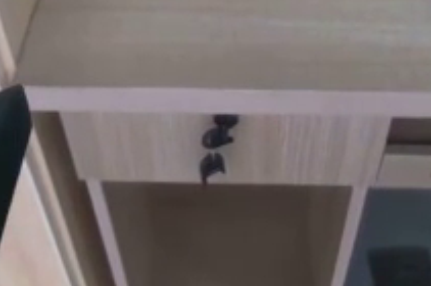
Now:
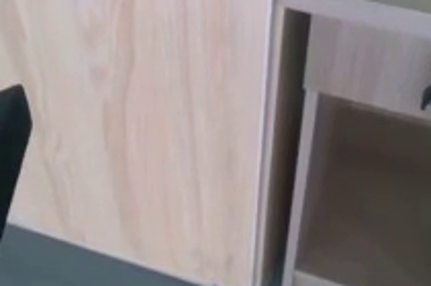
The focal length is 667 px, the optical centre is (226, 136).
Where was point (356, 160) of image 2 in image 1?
[184, 201]
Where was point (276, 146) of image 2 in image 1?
[75, 237]
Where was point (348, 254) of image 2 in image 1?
out of view
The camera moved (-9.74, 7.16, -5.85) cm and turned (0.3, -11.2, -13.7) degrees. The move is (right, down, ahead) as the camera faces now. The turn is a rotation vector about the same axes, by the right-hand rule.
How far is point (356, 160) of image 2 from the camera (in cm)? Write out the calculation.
Match in image 1: (184, 201)
Lens distortion: small
Corrected for the turn = (184, 201) rotated by (-0.3, 11.2, 13.7) degrees = (299, 209)
Shift in x = 299 − 356 = -57 px
Pixels from centre = 299 − 226 = 73 px
Depth = (focal length × move right − pixels from centre × move ahead) / shift = (667 × (-9.74) − 73 × (-5.85)) / (-57) = (-6496.58 − (-427.05)) / (-57) = -6069.53 / (-57) = 106.5 cm
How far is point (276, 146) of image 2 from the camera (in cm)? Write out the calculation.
Match in image 1: (75, 237)
Lens distortion: small
Corrected for the turn = (75, 237) rotated by (-0.3, 11.2, 13.7) degrees = (187, 215)
Shift in x = 187 − 276 = -89 px
Pixels from centre = 187 − 226 = -39 px
Depth = (focal length × move right − pixels from centre × move ahead) / shift = (667 × (-9.74) − (-39) × (-5.85)) / (-89) = (-6496.58 − 228.15) / (-89) = -6724.73 / (-89) = 75.6 cm
